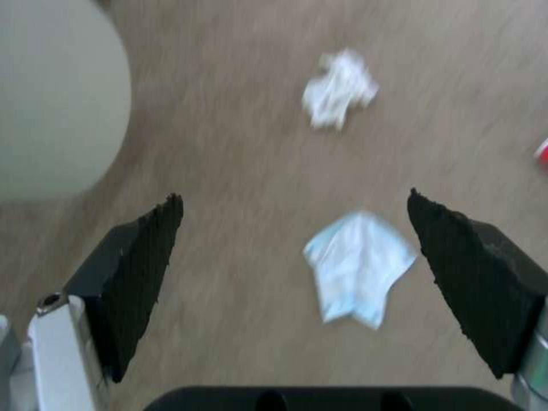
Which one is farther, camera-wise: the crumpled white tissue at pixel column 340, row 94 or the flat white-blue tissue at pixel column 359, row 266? The crumpled white tissue is the more distant one.
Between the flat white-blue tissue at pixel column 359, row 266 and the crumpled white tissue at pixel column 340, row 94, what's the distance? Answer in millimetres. About 206 mm.
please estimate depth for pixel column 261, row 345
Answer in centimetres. About 38 cm.
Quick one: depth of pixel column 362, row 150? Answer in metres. Roughly 0.42 m.
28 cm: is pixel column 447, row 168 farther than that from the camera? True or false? true
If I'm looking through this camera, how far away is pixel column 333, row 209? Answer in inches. It's 16 in away.
